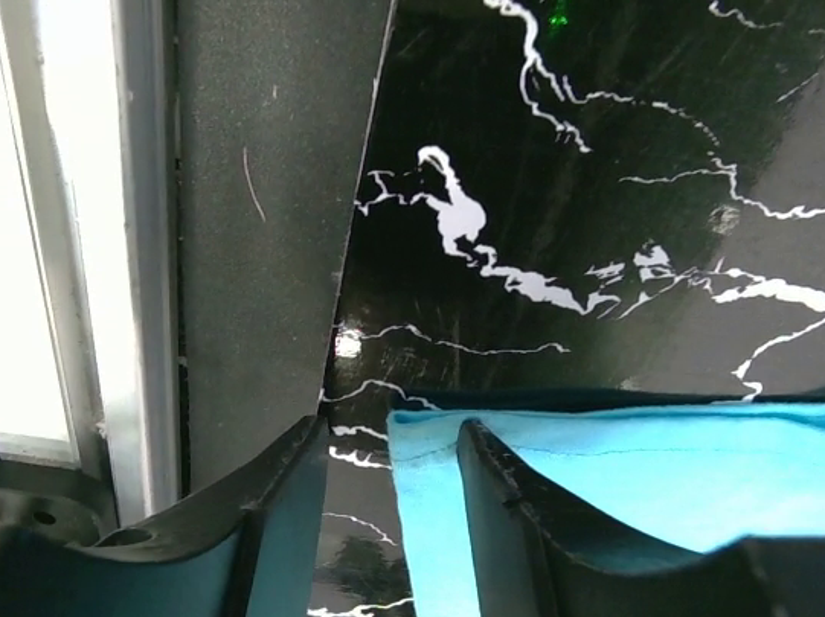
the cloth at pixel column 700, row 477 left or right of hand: Right
